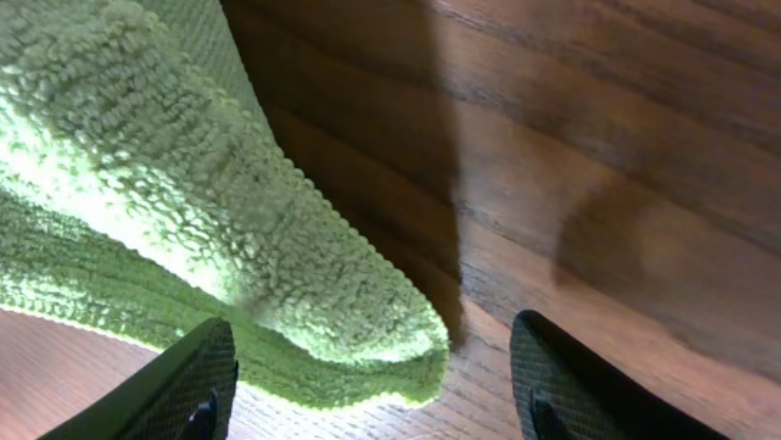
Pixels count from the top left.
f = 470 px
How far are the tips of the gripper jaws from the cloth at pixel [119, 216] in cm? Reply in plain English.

roughly 5.3cm

